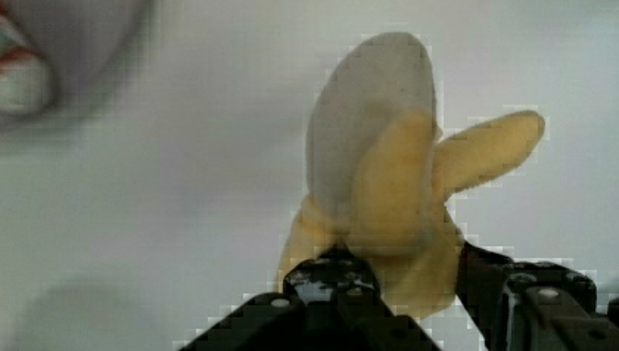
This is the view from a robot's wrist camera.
How much extra depth does the surface at column 291, row 143 have over the surface at column 572, row 300?
Around 18.5 centimeters deeper.
Report the depth value at the surface at column 484, row 238.
Somewhere near 29.4 centimeters.
Can you estimate how far the surface at column 291, row 143 is from the surface at column 187, row 129?
I'd say 6.8 centimeters.
Distance of the surface at column 535, row 77 from camera < 20 centimeters? Answer yes or no.
no
Estimate depth: the surface at column 187, row 129.
The surface at column 187, row 129 sits about 29.7 centimeters away.
The surface at column 556, row 301 is how far from the camera?
Around 10.9 centimeters.
